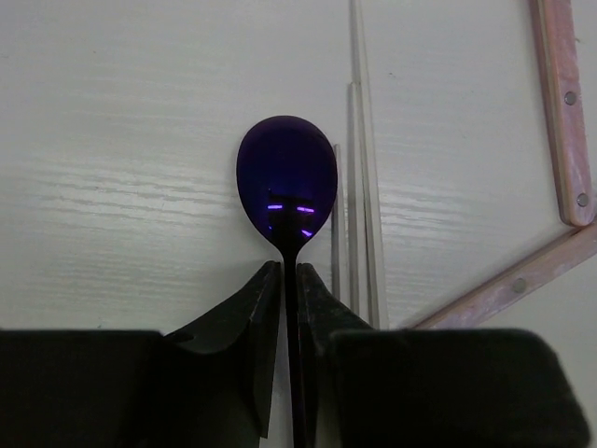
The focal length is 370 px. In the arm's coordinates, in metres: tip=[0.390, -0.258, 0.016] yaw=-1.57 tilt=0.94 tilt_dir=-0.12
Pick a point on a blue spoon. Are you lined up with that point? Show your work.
Blue spoon: pixel (286, 172)
Going straight down, the gripper lands at: (286, 269)
Offset right in the picture ≈ -0.001 m
Offset up in the picture ≈ 0.036 m
Picture right, in the arm's axes = (cos(yaw), sin(yaw)) = (cos(-1.57), sin(-1.57)) = (0.001, -1.000)
Picture up, in the arm's axes = (-sin(yaw), cos(yaw)) = (1.000, 0.001)
Move = offset right × picture right + offset up × picture up = -0.001 × (0.001, -1.000) + 0.036 × (1.000, 0.001) = (0.036, 0.001) m
Target = tip + move = (0.390, -0.258) + (0.036, 0.001) = (0.426, -0.257) m
Length of the move = √(0.036² + 0.001²) = 0.036 m
Lined up (within 0.02 m)? 0.036 ≥ 0.02, so no
